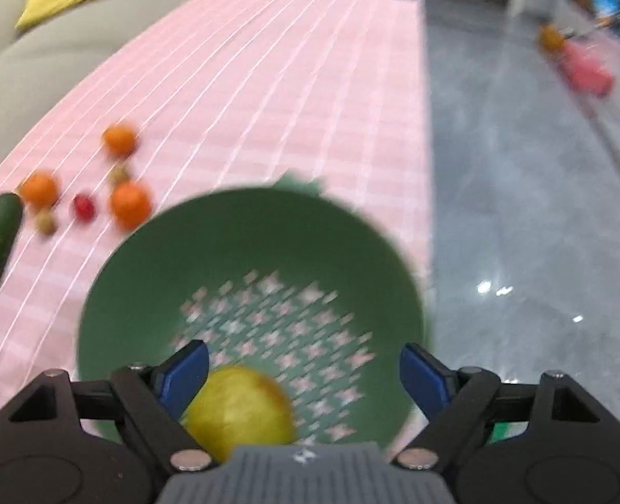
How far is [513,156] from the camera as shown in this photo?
1.066m

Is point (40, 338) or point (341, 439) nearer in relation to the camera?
point (341, 439)

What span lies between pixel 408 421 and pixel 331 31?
2.239 feet

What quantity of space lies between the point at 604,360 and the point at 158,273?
0.889 meters

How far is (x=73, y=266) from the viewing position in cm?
31.5

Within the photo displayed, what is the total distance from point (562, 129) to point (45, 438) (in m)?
1.596

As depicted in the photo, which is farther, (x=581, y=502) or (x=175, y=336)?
(x=175, y=336)

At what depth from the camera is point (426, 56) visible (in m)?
1.503

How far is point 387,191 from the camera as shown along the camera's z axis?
1.210 feet

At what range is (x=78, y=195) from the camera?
0.342 meters

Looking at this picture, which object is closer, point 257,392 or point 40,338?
point 257,392

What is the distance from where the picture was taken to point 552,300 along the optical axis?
75.4cm

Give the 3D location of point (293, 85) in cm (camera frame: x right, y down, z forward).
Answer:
(-2.2, -22.8, 49.7)

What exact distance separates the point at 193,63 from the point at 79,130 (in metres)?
0.220

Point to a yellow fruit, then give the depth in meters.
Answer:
(238, 412), 0.184 meters

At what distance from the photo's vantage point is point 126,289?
23.0cm

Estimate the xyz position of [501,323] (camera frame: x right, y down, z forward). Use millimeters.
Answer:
(402, 148, 730)

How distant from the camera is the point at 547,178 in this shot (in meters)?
1.004

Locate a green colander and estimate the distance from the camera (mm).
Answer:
(249, 316), 287 mm
